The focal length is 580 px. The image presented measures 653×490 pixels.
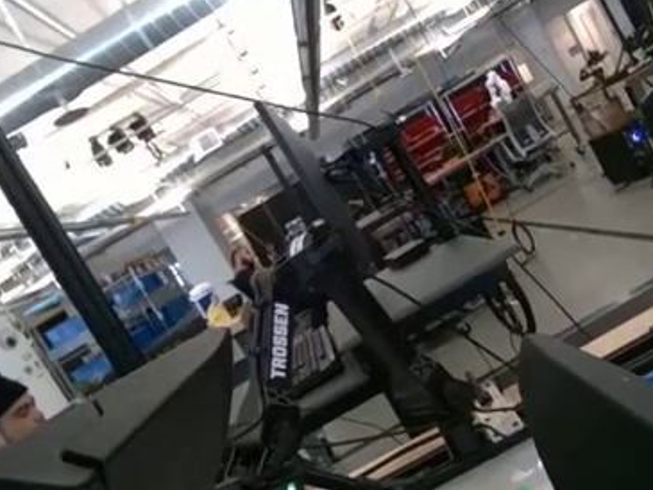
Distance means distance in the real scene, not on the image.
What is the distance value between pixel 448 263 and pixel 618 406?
132.8 cm

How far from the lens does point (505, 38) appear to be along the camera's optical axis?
4492 millimetres

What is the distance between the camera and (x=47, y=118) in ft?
10.86

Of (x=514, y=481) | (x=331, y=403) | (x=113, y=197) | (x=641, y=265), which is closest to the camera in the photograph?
(x=514, y=481)

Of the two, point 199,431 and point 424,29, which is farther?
point 424,29

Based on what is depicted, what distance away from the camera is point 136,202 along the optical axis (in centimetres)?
429.8

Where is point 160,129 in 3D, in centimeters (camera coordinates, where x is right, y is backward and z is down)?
(-122.8, -428.3, -84.8)

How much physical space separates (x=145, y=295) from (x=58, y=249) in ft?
12.18

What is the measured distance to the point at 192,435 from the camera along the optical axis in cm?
8.3

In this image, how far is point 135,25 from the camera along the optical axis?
3.21 metres

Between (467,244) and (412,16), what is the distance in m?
3.28

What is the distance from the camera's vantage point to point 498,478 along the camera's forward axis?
29.87 inches

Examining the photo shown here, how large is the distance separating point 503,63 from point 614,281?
2063 millimetres

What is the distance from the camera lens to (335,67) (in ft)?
14.37

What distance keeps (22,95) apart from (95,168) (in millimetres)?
1149

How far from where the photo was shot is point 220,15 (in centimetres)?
359.5

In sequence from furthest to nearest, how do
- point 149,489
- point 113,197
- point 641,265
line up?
1. point 113,197
2. point 641,265
3. point 149,489

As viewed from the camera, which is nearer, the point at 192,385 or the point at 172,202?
the point at 192,385

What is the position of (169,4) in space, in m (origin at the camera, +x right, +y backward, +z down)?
(-0.870, -3.211, -1.326)

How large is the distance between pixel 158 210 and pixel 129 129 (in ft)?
2.01

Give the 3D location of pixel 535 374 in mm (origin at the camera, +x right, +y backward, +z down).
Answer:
(35, -97, 22)

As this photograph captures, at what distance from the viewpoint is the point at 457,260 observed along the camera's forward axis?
137.3 centimetres

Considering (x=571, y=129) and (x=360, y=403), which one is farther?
(x=571, y=129)
